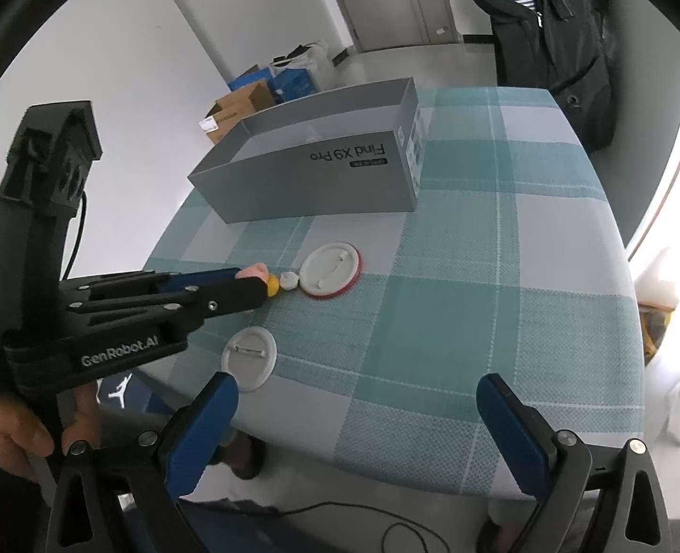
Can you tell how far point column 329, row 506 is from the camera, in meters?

approximately 0.445 m

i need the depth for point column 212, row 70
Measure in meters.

approximately 0.972 m

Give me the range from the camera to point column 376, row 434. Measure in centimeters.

approximately 11.9 cm

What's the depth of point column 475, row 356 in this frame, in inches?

approximately 4.8 in

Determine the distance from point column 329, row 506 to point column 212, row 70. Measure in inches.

approximately 62.2 in

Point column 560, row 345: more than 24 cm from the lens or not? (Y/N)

N

